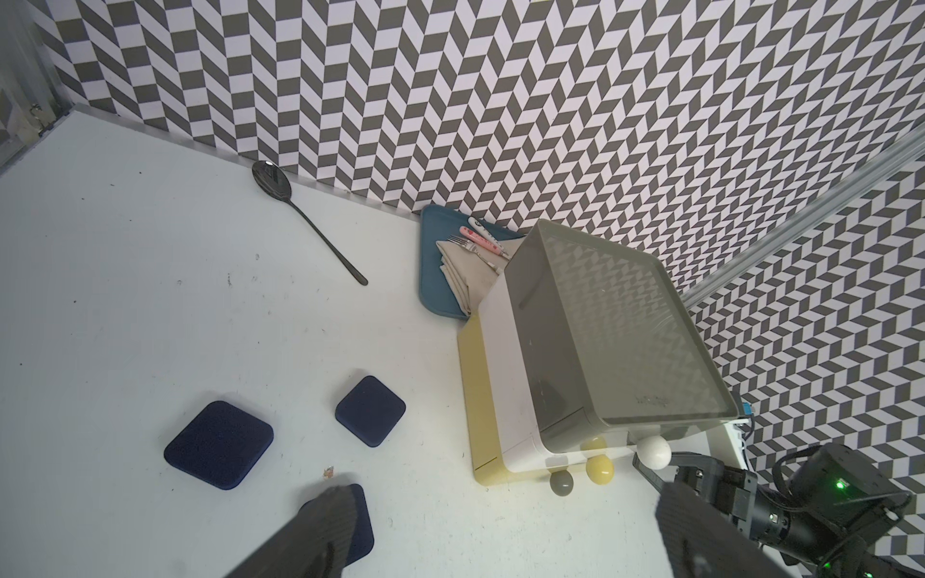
Would swinging the camera left bring the grey top tier closer to the middle of the image?
no

Hit the grey top tier sideways toward the farthest side edge of the frame. Which way is that, left or right?
left

